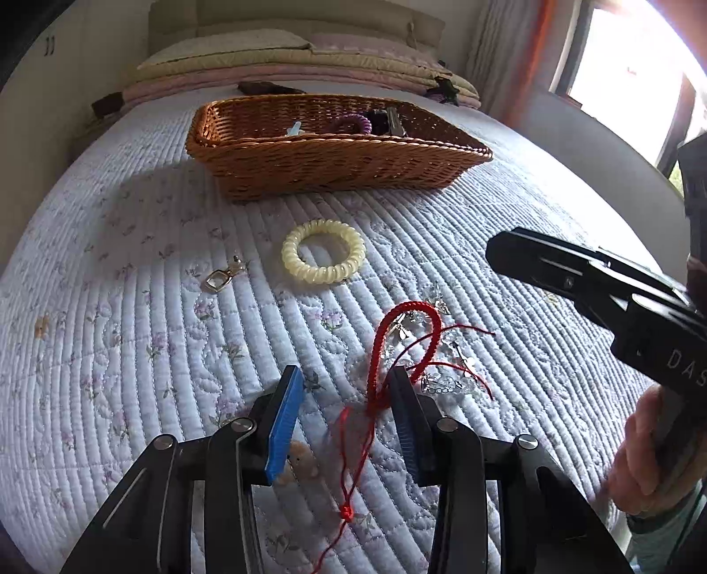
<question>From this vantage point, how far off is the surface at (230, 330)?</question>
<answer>Roughly 0.134 m.</answer>
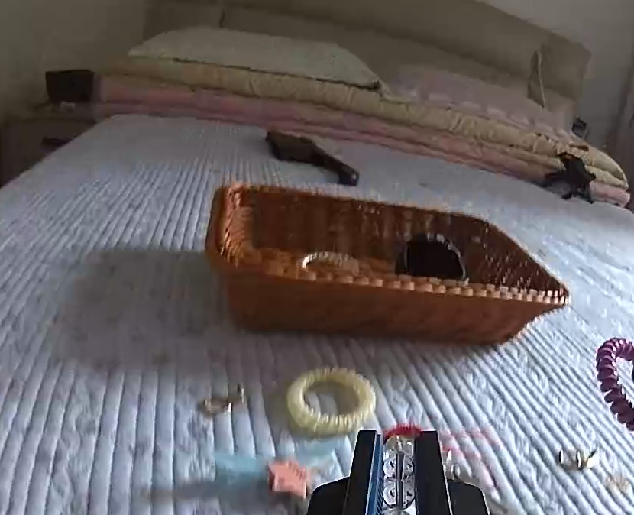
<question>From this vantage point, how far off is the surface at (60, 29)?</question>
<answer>Roughly 1.618 m.</answer>
